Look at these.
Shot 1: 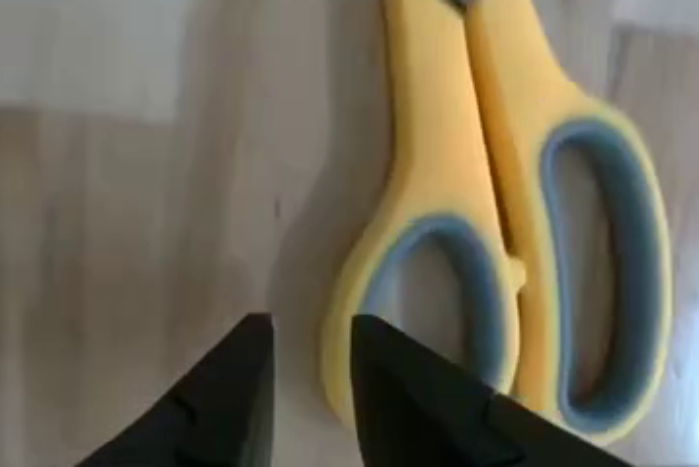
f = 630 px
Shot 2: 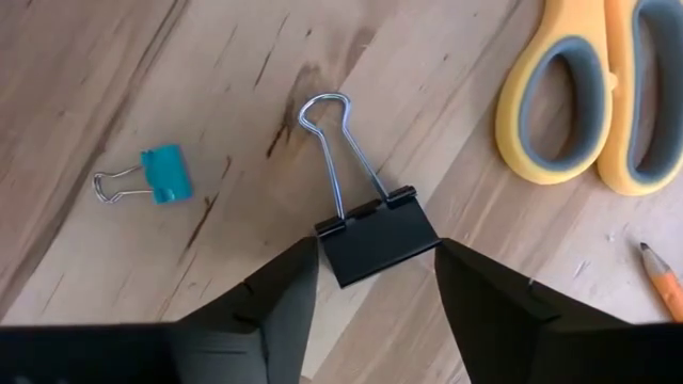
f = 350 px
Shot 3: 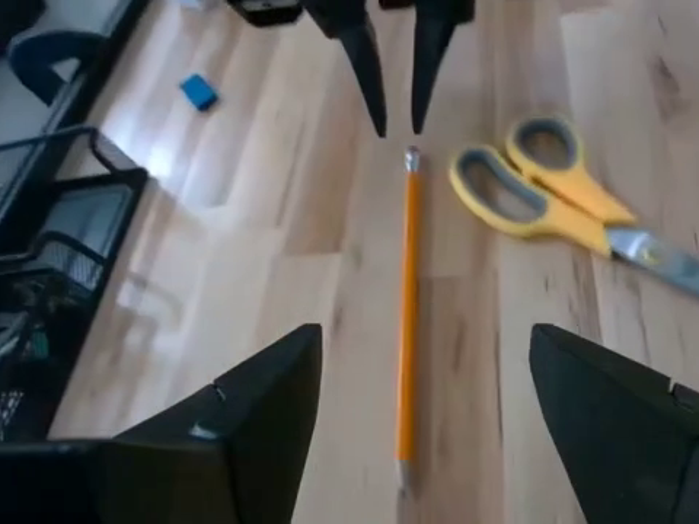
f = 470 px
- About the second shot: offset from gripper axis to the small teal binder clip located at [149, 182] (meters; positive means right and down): (-0.067, -0.023)
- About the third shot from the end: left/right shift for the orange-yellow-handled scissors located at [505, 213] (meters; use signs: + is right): +0.037
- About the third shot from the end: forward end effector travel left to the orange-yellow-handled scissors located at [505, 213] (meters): 0.021
